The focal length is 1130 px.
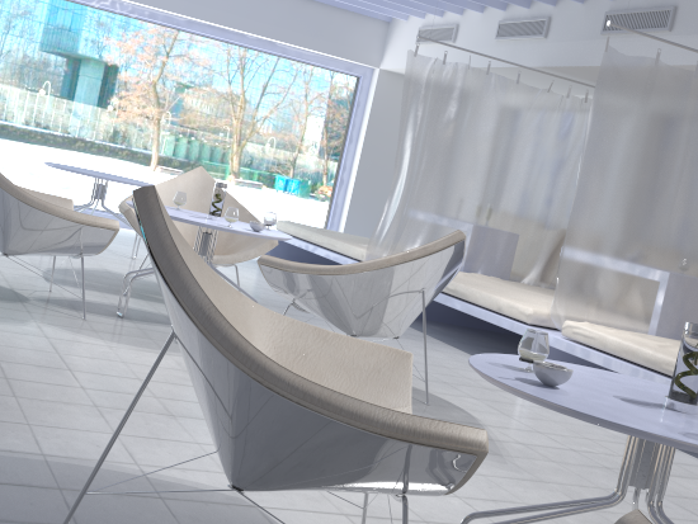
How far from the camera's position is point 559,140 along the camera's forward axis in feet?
27.9

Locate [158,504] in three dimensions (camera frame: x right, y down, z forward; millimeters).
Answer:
(-459, 582, 2707)

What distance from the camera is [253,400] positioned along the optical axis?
2.03 metres

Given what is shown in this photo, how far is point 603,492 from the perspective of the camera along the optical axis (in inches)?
154

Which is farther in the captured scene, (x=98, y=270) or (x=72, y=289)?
(x=98, y=270)

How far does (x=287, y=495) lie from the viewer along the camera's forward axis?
303cm

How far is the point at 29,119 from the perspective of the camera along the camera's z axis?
37.3 ft

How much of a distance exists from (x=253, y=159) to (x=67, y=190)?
6.74 feet

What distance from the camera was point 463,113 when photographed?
812 cm

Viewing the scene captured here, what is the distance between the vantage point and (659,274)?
6.34 meters

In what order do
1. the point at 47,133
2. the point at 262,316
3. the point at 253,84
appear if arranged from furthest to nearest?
the point at 253,84 > the point at 47,133 > the point at 262,316

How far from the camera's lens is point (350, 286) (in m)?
4.69

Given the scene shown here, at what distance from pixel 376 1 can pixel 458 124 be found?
2365mm

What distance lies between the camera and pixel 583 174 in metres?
6.00

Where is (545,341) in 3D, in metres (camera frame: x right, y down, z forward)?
(0.42, 0.17, 2.46)

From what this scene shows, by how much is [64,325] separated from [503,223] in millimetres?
4444

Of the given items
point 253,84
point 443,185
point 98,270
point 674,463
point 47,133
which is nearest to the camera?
point 674,463

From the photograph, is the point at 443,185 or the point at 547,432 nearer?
the point at 547,432

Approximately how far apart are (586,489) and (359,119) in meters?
7.49

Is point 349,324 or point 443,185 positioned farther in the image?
point 443,185

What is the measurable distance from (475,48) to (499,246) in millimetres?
1827

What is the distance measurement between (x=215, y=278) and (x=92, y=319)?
2.58 metres

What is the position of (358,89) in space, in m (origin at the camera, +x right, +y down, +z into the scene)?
(0.09, -1.70, 11.02)
